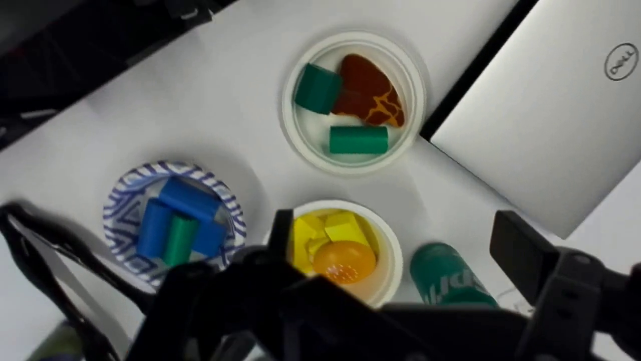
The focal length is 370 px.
**Question:** Determine the distance from the green block at [180, 240] to the white plate at [355, 168]. In millimeters, please.
**Answer:** 210

**Question:** Before I do anything, I need to know how wide the cylinder is. In millimeters, please.
**Answer:** 30

**Question:** how far is the cylinder at [358, 140] from the closed silver laptop at [556, 110] in real life
In millimeters, please.
**Answer:** 205

**Question:** Checking: how far is the white bowl at [393, 250] from the blue-and-white patterned bowl at [236, 212] in millimeters?
**Answer:** 174

